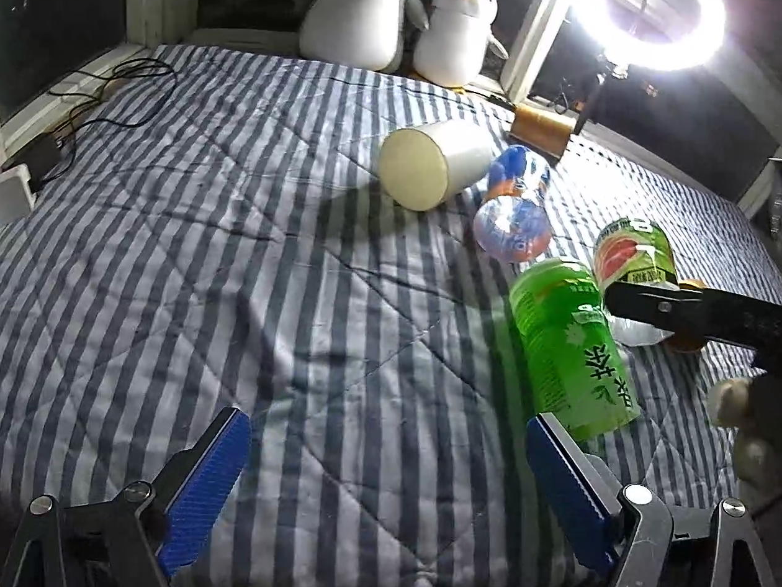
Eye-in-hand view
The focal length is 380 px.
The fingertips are 7.9 cm off the bed.
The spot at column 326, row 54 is 1.6 cm above the bed.
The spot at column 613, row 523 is 13.6 cm above the bed.
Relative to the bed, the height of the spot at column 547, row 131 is 3.8 cm.
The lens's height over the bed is 20.1 cm.
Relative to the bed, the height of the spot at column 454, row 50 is 6.4 cm.
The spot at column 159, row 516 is 11.5 cm above the bed.
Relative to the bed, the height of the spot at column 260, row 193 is 0.0 cm.
